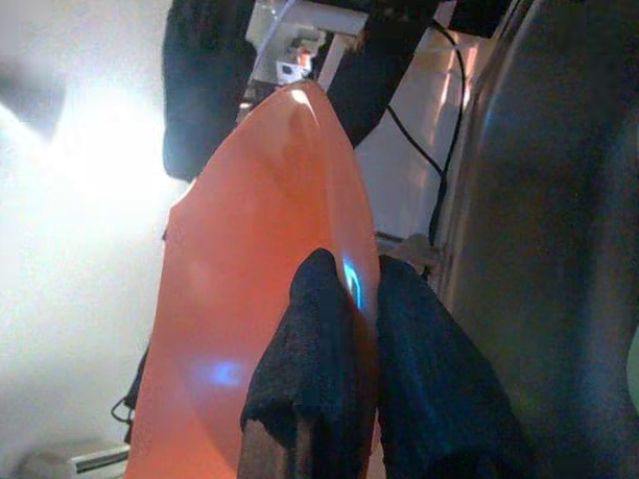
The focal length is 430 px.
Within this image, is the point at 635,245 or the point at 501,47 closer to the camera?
the point at 635,245

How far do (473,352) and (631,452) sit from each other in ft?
1.286

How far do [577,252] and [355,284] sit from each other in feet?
1.567

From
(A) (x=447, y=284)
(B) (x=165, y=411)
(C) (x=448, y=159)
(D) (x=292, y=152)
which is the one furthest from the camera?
(C) (x=448, y=159)

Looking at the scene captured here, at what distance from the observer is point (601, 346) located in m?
0.404

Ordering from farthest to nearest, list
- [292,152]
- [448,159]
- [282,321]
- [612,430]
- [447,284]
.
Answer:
1. [448,159]
2. [447,284]
3. [612,430]
4. [292,152]
5. [282,321]

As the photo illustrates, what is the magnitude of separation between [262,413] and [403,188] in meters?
0.587

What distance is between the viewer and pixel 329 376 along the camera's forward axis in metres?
0.061

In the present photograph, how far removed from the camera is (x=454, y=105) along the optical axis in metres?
0.662

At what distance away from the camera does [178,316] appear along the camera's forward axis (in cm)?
24.0

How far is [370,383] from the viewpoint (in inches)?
2.77

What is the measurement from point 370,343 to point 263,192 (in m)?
0.109

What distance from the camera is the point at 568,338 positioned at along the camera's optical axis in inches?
16.78

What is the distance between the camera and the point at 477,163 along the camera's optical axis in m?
0.518

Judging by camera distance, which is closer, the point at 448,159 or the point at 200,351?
the point at 200,351

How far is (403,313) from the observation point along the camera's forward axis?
6.9cm

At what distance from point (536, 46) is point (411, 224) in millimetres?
265

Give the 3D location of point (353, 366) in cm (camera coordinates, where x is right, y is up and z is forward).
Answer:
(0.5, -1.9, 6.4)

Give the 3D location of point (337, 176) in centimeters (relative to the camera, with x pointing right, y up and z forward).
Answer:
(0.4, 1.4, 9.5)

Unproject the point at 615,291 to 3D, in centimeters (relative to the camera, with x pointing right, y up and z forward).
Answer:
(30.3, -5.3, 42.3)

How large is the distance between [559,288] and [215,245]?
397 mm

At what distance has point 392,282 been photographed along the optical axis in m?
0.077

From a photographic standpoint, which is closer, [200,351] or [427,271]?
[200,351]
